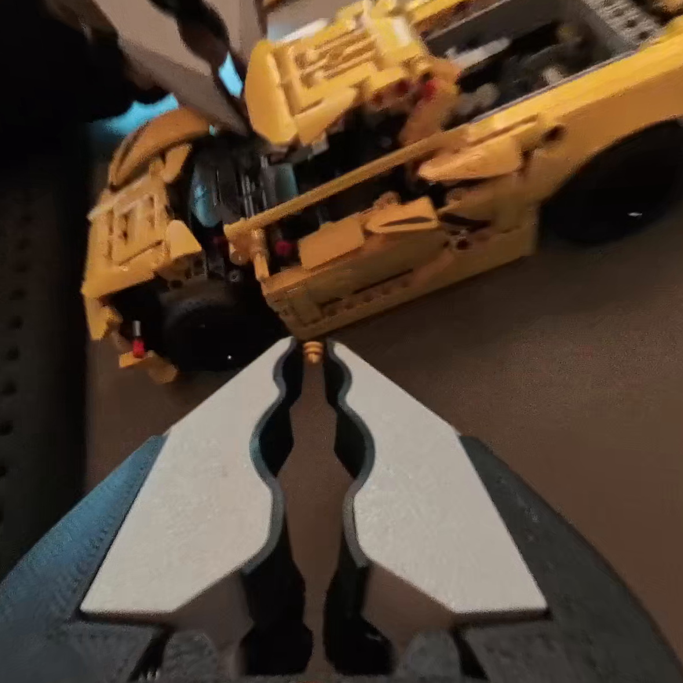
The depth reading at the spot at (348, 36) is 18.3 centimeters.
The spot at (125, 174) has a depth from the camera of 22.8 centimeters.
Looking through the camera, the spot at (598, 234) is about 18.9 centimeters away.
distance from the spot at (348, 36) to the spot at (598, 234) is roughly 11.8 centimeters
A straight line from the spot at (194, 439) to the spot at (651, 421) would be 14.3 centimeters long.
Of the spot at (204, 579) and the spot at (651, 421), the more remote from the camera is the spot at (651, 421).
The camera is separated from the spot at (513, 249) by 19.0 centimeters.
